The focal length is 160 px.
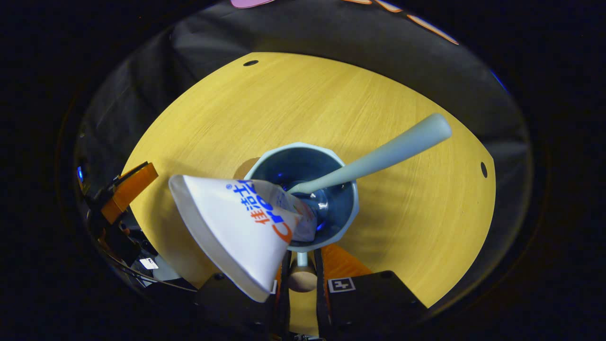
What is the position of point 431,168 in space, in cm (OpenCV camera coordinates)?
(22.5, -1.1, 19.6)

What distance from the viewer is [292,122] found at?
0.236 metres

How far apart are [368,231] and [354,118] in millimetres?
203

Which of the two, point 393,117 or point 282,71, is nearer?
point 393,117

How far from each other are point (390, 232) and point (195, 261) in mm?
308

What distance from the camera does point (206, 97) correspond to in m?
0.277

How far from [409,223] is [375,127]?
0.606 ft

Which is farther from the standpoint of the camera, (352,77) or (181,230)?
(352,77)

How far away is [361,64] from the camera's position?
312 millimetres

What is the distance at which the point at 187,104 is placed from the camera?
0.276 m

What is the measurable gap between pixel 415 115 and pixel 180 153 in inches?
19.68

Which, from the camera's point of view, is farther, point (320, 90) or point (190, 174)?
point (320, 90)

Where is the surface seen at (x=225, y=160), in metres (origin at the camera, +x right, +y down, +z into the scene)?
(-0.124, -0.026, 0.217)

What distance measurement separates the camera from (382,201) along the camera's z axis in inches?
7.32

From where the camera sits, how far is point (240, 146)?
0.224m

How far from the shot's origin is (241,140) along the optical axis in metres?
0.228

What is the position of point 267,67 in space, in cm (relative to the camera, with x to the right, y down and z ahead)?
(-9.8, -33.2, 30.8)

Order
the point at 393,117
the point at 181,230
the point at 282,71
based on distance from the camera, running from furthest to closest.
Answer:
1. the point at 282,71
2. the point at 393,117
3. the point at 181,230

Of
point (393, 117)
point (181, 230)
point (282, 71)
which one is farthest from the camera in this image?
point (282, 71)

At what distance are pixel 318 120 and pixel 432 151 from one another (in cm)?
22.8

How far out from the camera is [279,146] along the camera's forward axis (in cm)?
22.1

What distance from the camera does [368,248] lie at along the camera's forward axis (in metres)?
0.166

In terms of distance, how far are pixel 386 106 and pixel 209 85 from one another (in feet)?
1.513
